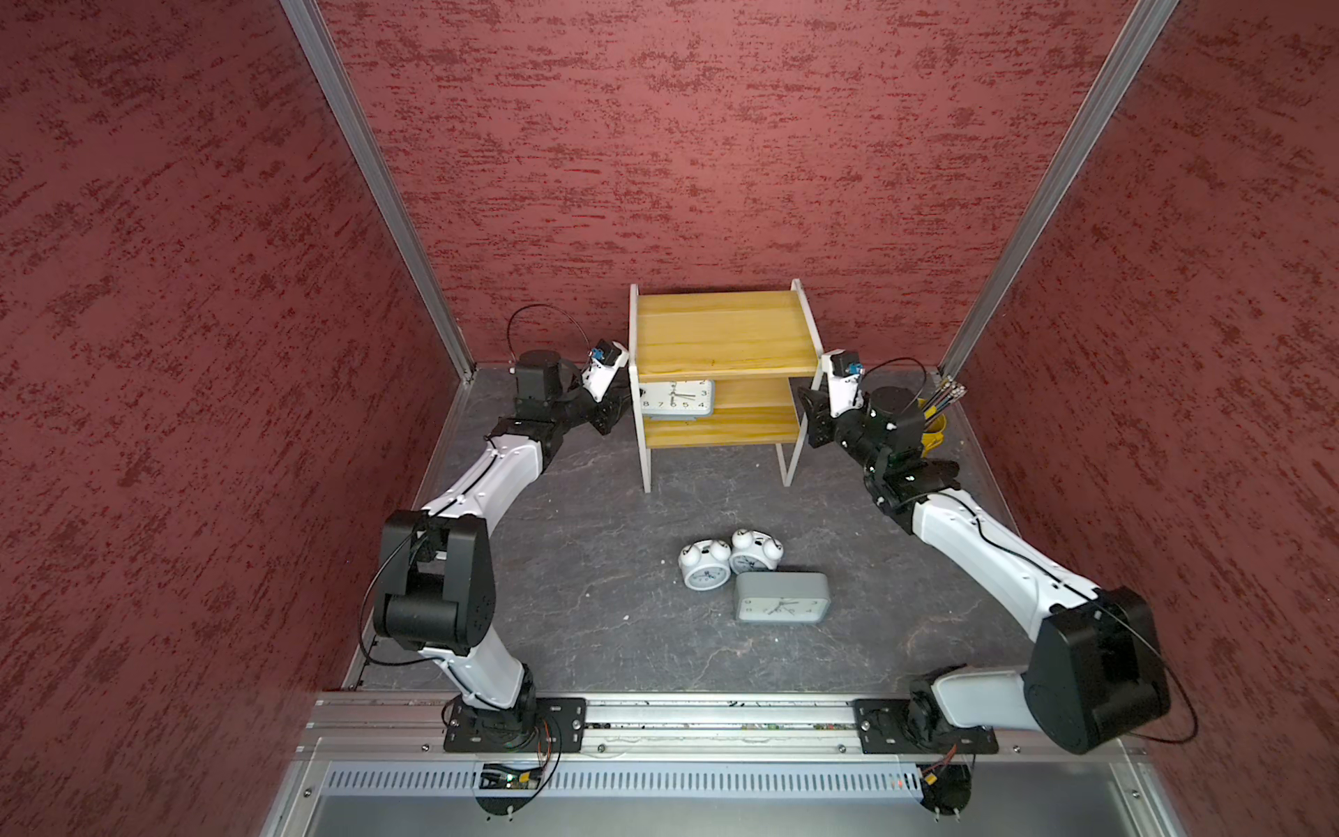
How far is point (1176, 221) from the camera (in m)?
0.70
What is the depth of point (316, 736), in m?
0.74
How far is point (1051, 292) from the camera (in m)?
0.93
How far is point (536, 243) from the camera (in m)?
1.01
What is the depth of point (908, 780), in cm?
72.0
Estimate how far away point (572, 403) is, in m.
0.77
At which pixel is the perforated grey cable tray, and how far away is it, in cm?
(896, 778), 72.0 cm
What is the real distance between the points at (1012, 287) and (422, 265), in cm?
120.9
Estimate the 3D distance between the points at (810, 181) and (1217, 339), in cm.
61.7
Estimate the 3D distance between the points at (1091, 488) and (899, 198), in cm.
60.0
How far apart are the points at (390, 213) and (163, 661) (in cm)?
74.5
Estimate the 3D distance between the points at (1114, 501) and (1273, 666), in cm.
26.2
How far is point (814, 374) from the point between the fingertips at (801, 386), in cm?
5.3
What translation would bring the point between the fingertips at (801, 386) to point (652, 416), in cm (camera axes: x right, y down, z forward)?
-24.9, 5.0, 10.1
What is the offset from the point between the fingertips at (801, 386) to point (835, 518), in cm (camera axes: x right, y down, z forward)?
10.3, 24.8, 16.0
